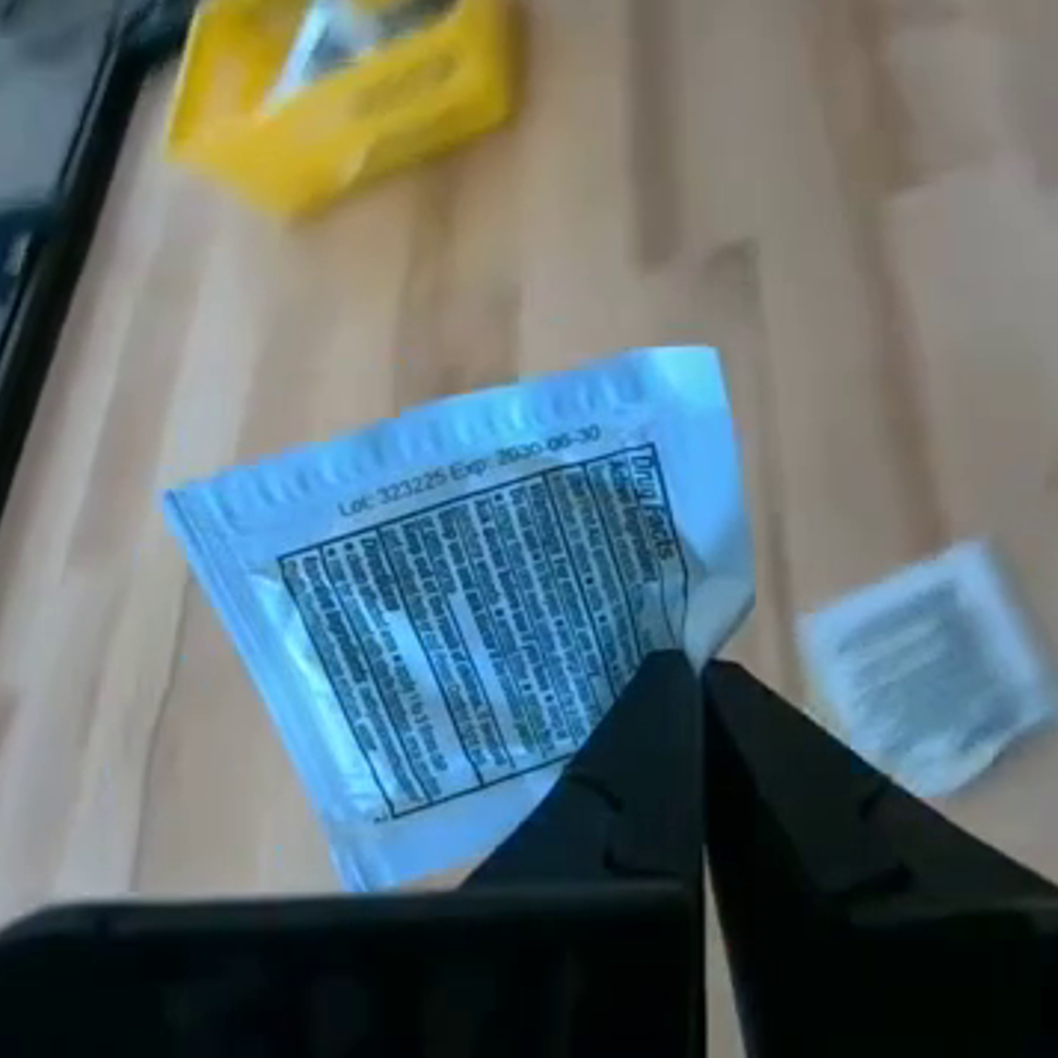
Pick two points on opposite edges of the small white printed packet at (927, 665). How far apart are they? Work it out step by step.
Physical size ≈ 5.3 cm
Edge pixels: (884, 579), (980, 770)
Size in pixels = √((980 - 884)² + (770 - 579)²) = 214 px
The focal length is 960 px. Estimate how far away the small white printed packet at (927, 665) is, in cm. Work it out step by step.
Depth = focal length · physical size / size in pixels = 960 · 5.3 / 214 = 23.8 cm
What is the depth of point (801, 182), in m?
0.32
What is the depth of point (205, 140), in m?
0.39
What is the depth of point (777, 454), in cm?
28.2
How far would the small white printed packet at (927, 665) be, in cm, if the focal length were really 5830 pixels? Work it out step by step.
Depth = focal length · physical size / size in pixels = 5830 · 5.3 / 214 = 144.4 cm
